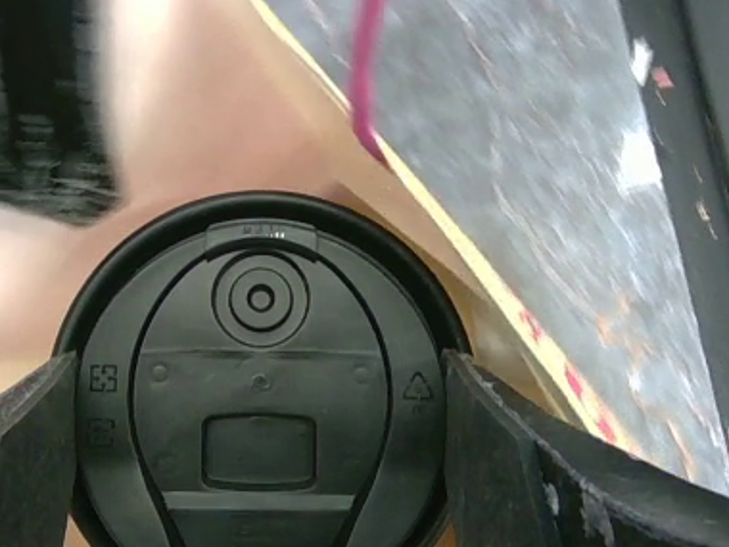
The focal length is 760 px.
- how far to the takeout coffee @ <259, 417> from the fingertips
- 11mm
